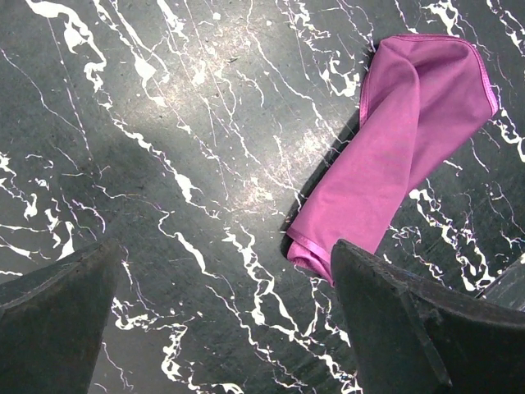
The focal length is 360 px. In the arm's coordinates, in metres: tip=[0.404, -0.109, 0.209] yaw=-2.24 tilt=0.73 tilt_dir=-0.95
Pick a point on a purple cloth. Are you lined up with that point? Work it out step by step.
Purple cloth: at (428, 102)
Where the gripper would land, going straight down: (177, 182)
Gap right in the image: about 0.236 m
Gap up in the image: about 0.077 m
Image right, in the arm's axes = (cos(yaw), sin(yaw)) = (cos(-2.24), sin(-2.24)) = (-0.620, -0.784)
Image up, in the arm's axes = (-sin(yaw), cos(yaw)) = (0.784, -0.620)
Move = gap right * image right + gap up * image up = 0.236 * (-0.620, -0.784) + 0.077 * (0.784, -0.620) = (-0.086, -0.233) m
Target = tip + move = (0.404, -0.109) + (-0.086, -0.233) = (0.318, -0.342) m
Length of the move = sqrt((-0.086)^2 + (-0.233)^2) = 0.248 m
Lined up (within 0.02 m)? 0.248 >= 0.02, so no
